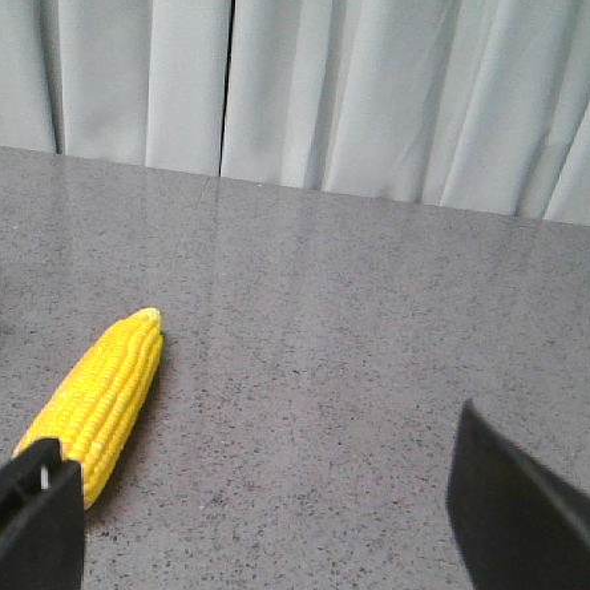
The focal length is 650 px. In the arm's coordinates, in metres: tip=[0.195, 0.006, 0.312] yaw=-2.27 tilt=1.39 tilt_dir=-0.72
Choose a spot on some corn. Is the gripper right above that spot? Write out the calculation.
Corn: pixel (89, 413)
Spot straight below the gripper: below the picture
Offset right in the picture ≈ -0.081 m
Offset up in the picture ≈ 0.192 m
Picture right, in the arm's axes = (cos(yaw), sin(yaw)) = (cos(-2.27), sin(-2.27)) = (-0.644, -0.765)
Picture up, in the arm's axes = (-sin(yaw), cos(yaw)) = (0.765, -0.644)
Move = offset right × picture right + offset up × picture up = -0.081 × (-0.644, -0.765) + 0.192 × (0.765, -0.644) = (0.199, -0.062) m
Goal = tip + move = (0.195, 0.006) + (0.199, -0.062) = (0.394, -0.056) m
Distance to move = √(0.199² + (-0.062)²) = 0.208 m
Lined up (within 0.02 m)? 0.208 ≥ 0.02, so no
